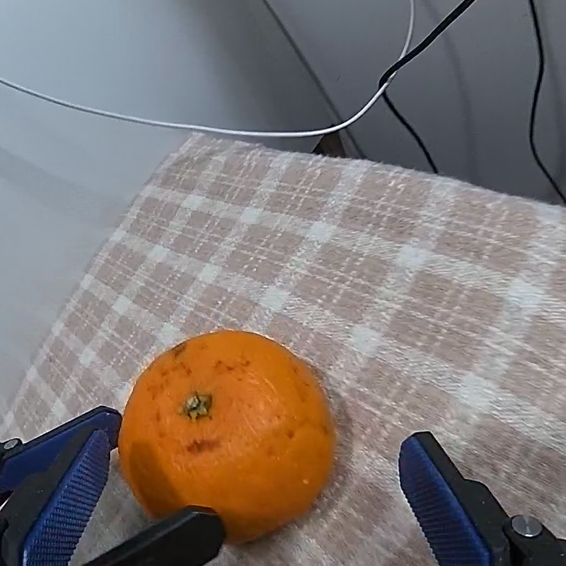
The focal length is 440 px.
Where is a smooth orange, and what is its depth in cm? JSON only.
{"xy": [228, 429], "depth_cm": 12.0}
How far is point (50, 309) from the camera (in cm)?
30.3
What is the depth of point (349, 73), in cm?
35.2
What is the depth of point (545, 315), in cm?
12.5
